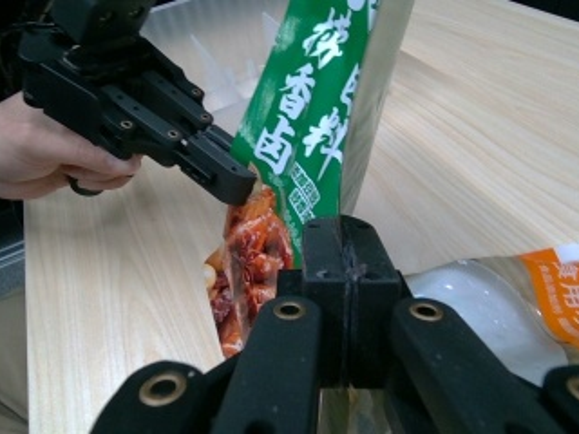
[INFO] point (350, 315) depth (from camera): 78 mm.
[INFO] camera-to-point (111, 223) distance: 313 mm.
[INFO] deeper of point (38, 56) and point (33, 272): Point (33, 272).
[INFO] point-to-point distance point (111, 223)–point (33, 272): 63 mm.
